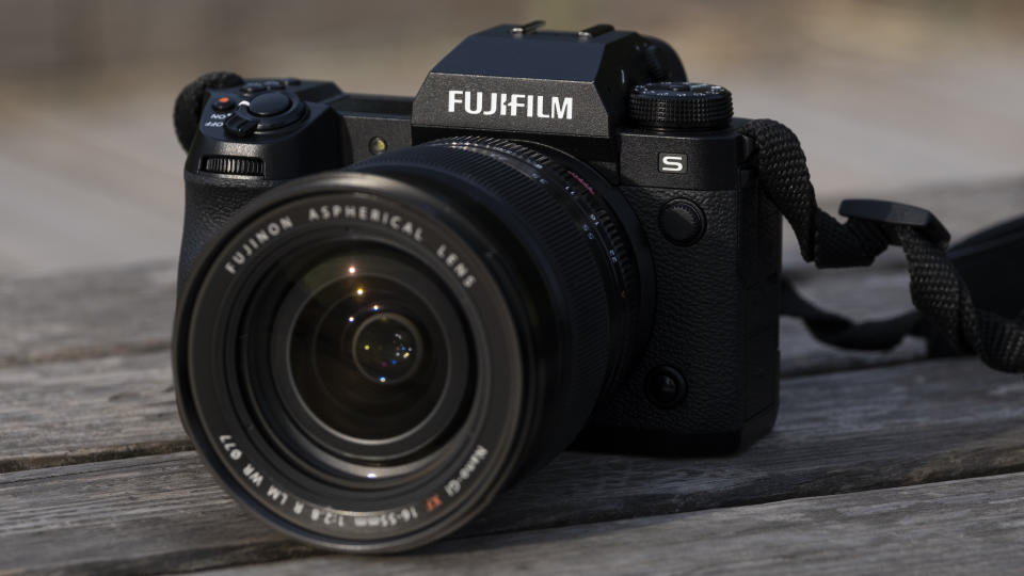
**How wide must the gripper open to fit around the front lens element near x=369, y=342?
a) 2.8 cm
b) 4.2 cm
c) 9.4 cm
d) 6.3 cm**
b) 4.2 cm

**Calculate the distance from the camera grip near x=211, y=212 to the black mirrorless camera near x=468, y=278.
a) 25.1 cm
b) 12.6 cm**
b) 12.6 cm

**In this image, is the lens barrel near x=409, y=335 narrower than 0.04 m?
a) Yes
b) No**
b) No

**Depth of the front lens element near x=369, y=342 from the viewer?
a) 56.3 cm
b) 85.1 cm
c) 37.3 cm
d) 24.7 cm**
a) 56.3 cm

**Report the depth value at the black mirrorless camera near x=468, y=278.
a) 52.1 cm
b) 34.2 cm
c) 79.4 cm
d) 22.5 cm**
a) 52.1 cm

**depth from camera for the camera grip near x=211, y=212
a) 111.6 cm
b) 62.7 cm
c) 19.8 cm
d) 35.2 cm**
b) 62.7 cm

